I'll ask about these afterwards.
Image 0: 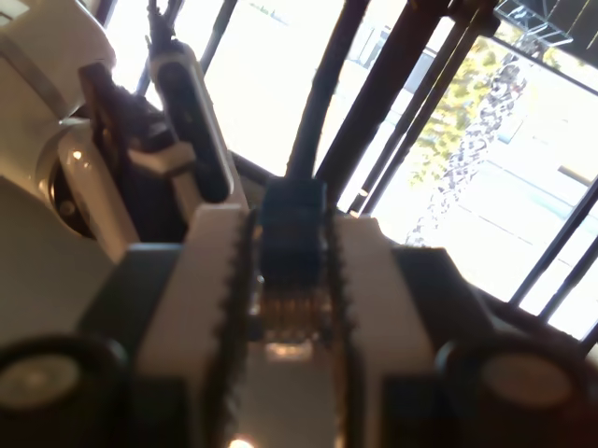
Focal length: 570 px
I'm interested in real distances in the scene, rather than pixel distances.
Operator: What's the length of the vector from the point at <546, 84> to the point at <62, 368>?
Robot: The straight-line distance between the point at <546, 84> and the point at <62, 368> is 3.47 m.
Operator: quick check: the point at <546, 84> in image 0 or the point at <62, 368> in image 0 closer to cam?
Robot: Checking the point at <546, 84> in image 0 against the point at <62, 368> in image 0, the one with less depth is the point at <62, 368> in image 0.
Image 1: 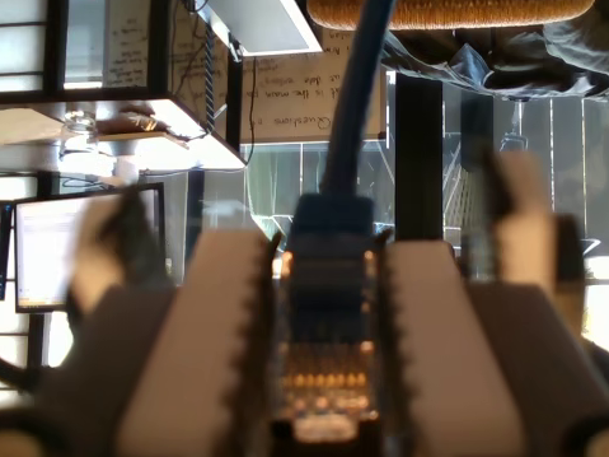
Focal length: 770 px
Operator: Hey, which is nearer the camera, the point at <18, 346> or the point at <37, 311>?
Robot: Comparing the point at <18, 346> and the point at <37, 311>, the smaller distance from the camera belongs to the point at <37, 311>.
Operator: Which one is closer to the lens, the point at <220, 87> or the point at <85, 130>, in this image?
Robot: Looking at the point at <220, 87> and the point at <85, 130>, what sits nearer the lens is the point at <85, 130>.
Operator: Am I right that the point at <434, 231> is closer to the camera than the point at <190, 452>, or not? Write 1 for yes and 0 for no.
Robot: 0
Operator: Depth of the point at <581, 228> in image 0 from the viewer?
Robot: The point at <581, 228> in image 0 lies at roughly 3.35 m from the camera.
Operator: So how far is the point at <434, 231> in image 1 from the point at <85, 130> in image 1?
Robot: The actual distance between the point at <434, 231> in image 1 and the point at <85, 130> in image 1 is close to 1.09 m.
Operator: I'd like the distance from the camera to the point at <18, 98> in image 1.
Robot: Along the camera's viewing axis, the point at <18, 98> in image 1 is 1.79 m out.
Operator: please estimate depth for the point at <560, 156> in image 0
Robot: The point at <560, 156> in image 0 has a depth from the camera of 3.26 m.
